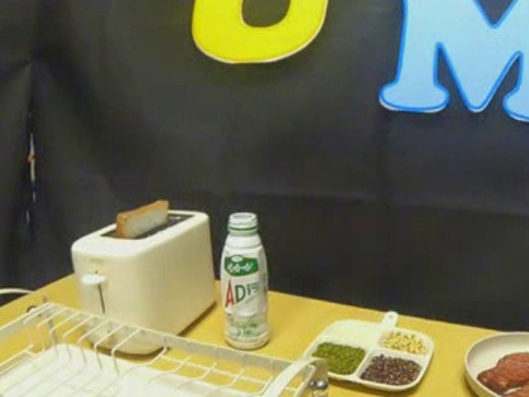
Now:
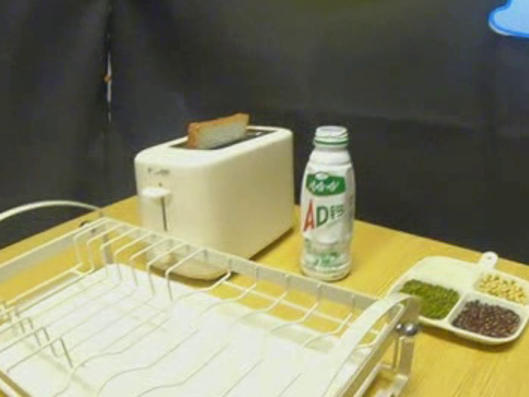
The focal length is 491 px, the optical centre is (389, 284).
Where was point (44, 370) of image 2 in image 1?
out of view
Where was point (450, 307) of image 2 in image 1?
[358, 363]
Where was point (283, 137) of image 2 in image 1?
[201, 220]
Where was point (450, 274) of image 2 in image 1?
[357, 335]
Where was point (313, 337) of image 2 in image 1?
out of view
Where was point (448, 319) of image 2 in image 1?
[357, 373]
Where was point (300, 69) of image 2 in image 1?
[211, 149]
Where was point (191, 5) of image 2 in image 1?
[109, 87]
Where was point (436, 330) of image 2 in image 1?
[347, 383]
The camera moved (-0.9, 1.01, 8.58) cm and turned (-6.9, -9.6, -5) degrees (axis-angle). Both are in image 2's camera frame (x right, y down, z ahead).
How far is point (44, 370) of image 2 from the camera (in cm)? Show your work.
Same point in image 1: out of view, so can't triangulate
Estimated depth ≈ 36.0 cm
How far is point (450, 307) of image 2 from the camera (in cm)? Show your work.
Same point in image 1: (358, 363)
Lens distortion: too large to triangulate
Estimated depth ≈ 52.8 cm
